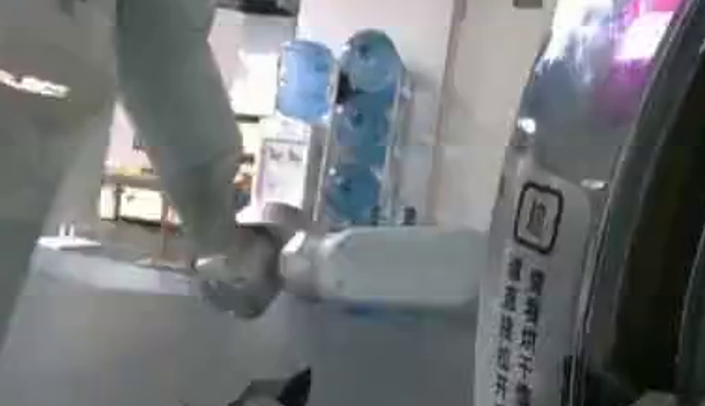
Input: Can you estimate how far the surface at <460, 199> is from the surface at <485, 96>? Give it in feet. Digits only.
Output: 1.6
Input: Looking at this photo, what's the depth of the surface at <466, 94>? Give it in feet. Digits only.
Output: 9.0
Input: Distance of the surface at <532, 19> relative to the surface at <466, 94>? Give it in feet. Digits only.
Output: 1.4
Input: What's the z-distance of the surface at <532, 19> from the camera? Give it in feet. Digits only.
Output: 8.7
